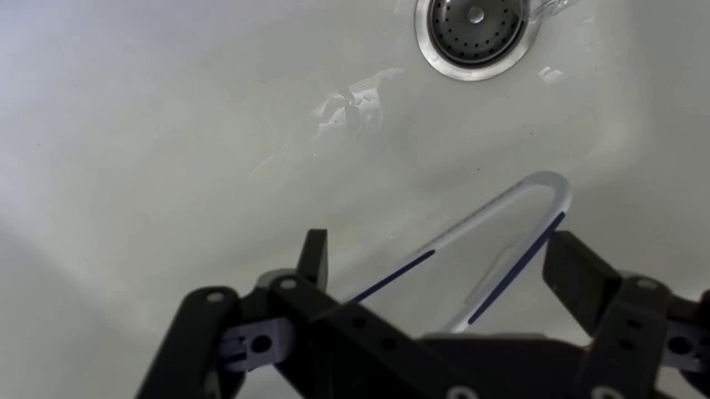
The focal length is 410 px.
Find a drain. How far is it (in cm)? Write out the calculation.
Location: (474, 36)
Opposite edges: (417, 40), (533, 40)
Size in the image = 533 − 417 = 116 px
Actual size ≈ 10.4 cm
Distance = focal length × actual size ÷ size in the image = 410 × 10.4 ÷ 116 = 36.8 cm
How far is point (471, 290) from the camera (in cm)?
40.2
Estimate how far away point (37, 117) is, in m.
0.416
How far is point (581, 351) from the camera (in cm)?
9.1
